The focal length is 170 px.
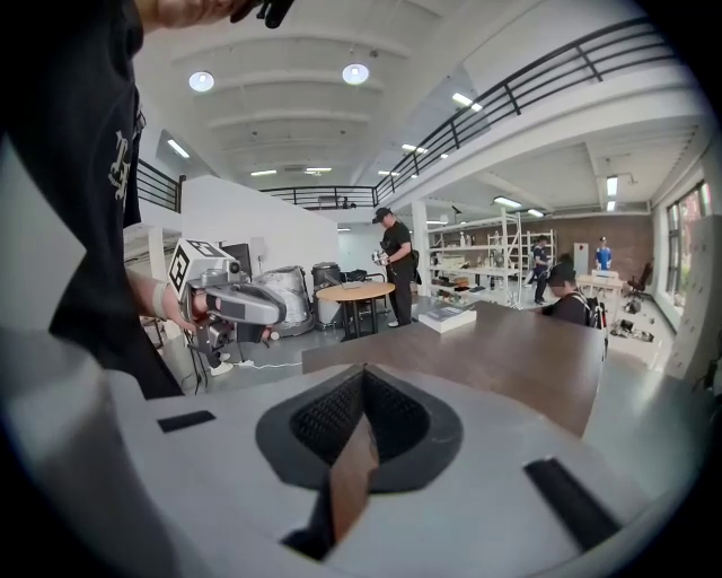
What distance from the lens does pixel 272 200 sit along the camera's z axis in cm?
351.4

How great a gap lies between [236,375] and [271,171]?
29.017 ft

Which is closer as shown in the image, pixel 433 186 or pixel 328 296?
pixel 328 296

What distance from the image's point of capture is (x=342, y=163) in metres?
7.396

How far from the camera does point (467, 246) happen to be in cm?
274.1

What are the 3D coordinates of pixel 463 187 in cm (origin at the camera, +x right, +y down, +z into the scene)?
(212.1, -202.2, 303.3)

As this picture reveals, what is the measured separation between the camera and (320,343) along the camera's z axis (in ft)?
7.664

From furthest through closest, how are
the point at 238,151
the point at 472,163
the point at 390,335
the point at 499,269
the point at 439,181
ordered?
the point at 238,151, the point at 439,181, the point at 499,269, the point at 472,163, the point at 390,335

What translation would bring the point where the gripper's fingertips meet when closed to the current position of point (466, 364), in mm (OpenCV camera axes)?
(355, 219, 384)

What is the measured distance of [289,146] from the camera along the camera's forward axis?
5477 millimetres

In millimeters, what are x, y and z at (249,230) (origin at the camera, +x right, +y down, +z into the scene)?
(-2570, -1192, 3371)

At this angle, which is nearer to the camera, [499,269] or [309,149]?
[499,269]

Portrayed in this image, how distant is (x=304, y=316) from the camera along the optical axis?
263.1 centimetres

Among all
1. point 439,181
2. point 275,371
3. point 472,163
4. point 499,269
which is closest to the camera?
point 275,371

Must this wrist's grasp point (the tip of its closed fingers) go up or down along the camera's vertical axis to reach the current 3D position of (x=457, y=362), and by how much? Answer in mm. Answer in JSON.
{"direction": "down", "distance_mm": 218}

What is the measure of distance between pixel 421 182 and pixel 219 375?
4.788 meters

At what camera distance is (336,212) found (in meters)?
5.497

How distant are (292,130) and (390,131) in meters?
3.494

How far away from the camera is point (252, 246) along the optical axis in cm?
332.0

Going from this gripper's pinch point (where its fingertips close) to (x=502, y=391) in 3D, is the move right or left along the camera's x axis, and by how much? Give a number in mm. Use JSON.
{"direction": "right", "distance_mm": 390}

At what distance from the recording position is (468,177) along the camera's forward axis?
235.6 cm

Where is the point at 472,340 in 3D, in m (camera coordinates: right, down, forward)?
(0.454, 0.238, 0.620)

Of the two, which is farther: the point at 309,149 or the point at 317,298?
the point at 309,149

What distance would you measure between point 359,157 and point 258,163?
4601 mm

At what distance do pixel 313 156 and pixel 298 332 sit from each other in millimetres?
7801

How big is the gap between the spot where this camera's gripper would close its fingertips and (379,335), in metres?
0.711

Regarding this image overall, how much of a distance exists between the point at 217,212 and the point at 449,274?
5.713 metres
